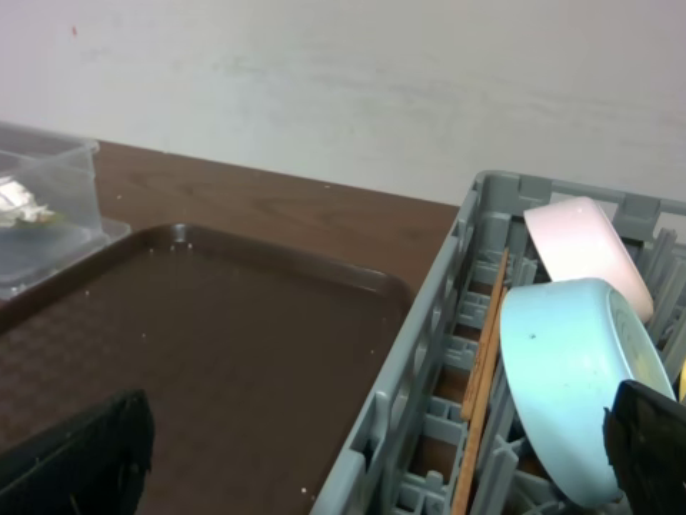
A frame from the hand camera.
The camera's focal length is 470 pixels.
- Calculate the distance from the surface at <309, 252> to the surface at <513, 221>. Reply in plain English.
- ~20.5 centimeters
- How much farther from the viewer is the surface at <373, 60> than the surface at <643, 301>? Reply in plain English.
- Estimated 26.6 centimeters.
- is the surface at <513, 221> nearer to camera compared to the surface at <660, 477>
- No
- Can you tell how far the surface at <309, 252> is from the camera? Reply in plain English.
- Approximately 46.4 centimeters.
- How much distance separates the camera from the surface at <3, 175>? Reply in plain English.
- Somewhere near 36.9 centimeters.
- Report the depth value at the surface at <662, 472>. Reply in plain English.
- Roughly 7.6 centimeters from the viewpoint.
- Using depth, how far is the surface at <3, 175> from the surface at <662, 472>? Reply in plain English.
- 44.2 centimeters
